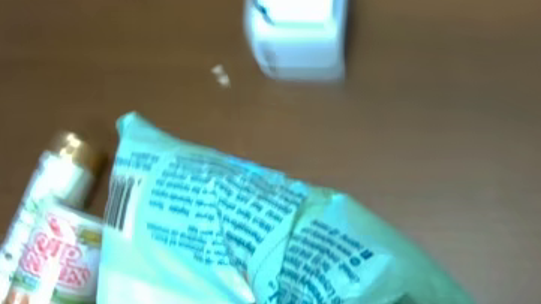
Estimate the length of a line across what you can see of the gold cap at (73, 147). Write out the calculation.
Actual size ≈ 5.1 cm
Endpoints: (55, 138), (102, 163)
Apparent size = √((102 - 55)² + (163 - 138)²) = 53 px
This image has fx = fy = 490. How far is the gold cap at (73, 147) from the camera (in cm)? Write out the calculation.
Distance = focal length · actual size / apparent size = 490 · 5.1 / 53 = 47.2 cm
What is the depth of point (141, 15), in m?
0.58
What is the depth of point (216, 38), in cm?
54.4
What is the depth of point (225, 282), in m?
0.10
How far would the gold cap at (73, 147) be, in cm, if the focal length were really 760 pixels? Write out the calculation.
Distance = focal length · actual size / apparent size = 760 · 5.1 / 53 = 73.1 cm
